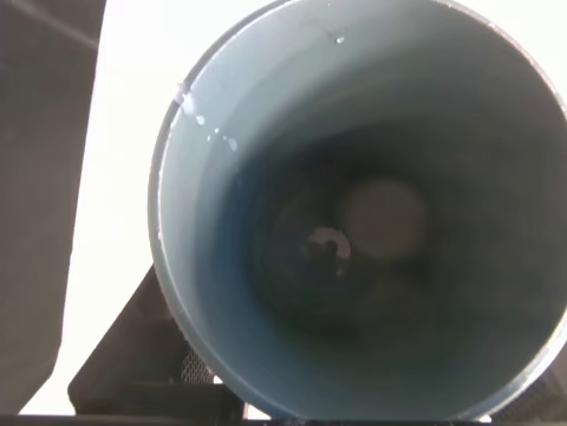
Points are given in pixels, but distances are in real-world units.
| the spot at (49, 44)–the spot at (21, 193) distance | 128 millimetres |
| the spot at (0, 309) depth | 396 millimetres |
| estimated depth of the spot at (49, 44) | 289 millimetres |
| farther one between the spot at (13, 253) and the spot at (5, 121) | the spot at (13, 253) |
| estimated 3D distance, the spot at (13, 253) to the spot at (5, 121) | 142 millimetres |
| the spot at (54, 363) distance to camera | 569 millimetres |
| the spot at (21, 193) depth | 340 millimetres |
